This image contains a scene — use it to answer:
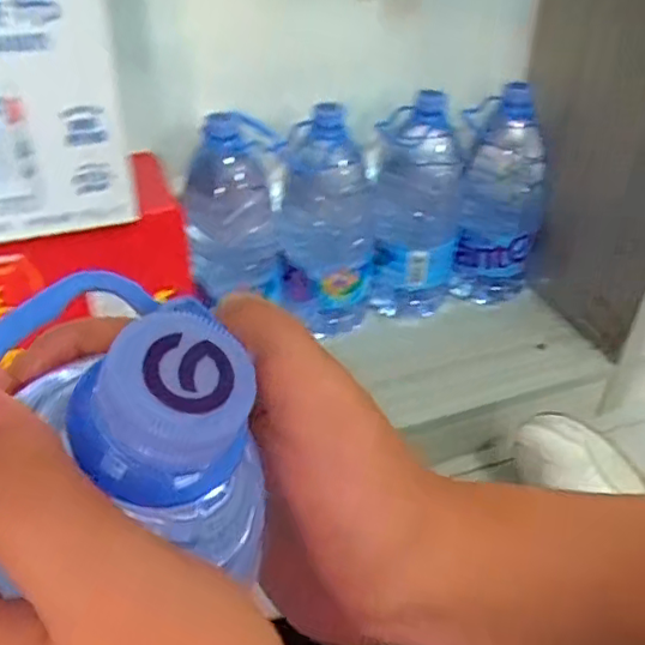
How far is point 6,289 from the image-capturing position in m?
0.548

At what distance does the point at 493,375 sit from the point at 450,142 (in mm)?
245

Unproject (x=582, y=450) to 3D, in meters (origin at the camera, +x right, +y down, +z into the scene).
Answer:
(0.225, 0.111, 0.588)

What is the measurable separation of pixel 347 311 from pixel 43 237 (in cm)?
31.5

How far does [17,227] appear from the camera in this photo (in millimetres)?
507

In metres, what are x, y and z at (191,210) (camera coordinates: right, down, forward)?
(-0.127, -0.108, 0.655)

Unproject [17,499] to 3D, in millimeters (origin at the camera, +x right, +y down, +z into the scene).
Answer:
(-55, 32, 121)

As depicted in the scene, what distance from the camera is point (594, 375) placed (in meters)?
0.725

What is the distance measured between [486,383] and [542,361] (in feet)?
0.249

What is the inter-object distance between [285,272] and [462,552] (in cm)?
52.2

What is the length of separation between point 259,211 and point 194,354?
0.530 meters

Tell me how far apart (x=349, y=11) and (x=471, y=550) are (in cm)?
64.2

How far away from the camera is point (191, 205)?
2.142 feet

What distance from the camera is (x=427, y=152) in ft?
2.303

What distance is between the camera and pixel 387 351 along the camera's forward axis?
2.316 feet

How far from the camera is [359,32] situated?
768 millimetres

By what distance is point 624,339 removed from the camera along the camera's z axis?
705 millimetres

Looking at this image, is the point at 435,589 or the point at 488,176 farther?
the point at 488,176

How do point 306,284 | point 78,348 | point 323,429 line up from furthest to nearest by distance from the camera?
point 306,284 > point 78,348 > point 323,429

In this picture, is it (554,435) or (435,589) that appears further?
(554,435)

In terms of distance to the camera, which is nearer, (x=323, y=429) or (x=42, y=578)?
(x=42, y=578)

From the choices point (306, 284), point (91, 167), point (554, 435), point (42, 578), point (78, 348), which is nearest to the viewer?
point (42, 578)

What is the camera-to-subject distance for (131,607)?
125 mm
